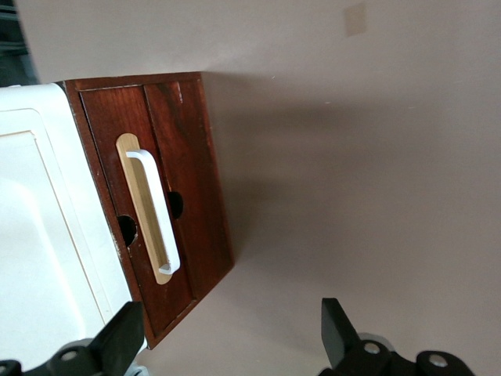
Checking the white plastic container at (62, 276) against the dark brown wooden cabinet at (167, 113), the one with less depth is the white plastic container.
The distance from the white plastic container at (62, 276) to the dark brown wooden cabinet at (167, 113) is 230 mm.
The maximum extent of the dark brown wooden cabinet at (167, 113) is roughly 344 mm.
